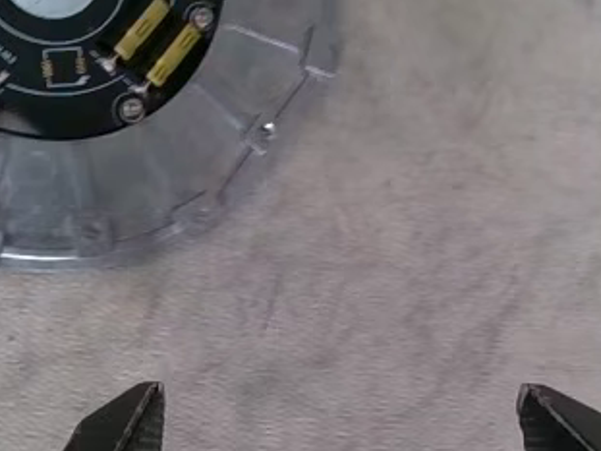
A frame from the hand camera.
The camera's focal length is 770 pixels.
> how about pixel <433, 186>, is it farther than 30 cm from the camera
No.
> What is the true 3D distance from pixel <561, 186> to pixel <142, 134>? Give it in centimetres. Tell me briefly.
Roughly 9 cm in a straight line.
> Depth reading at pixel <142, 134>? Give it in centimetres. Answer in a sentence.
It's roughly 13 cm from the lens.
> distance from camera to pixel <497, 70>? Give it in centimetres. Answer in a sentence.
That's 17 cm.
